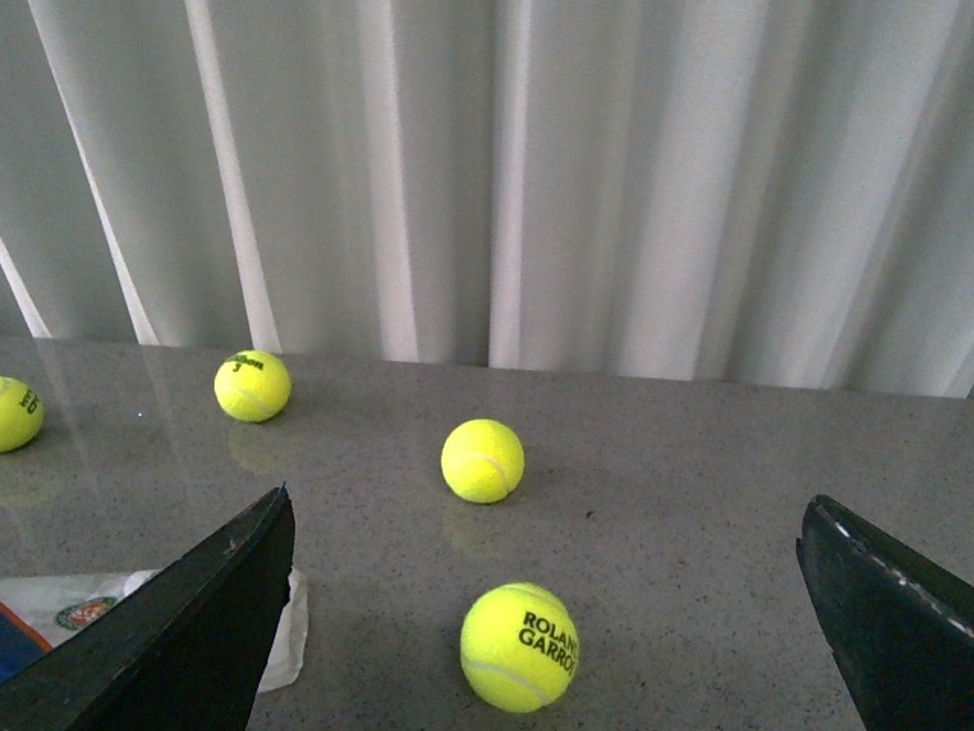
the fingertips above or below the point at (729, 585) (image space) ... above
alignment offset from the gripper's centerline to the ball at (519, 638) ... 0.9 centimetres right, 21.3 centimetres down
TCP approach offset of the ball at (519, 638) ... 13.1 centimetres
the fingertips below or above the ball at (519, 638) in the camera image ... above
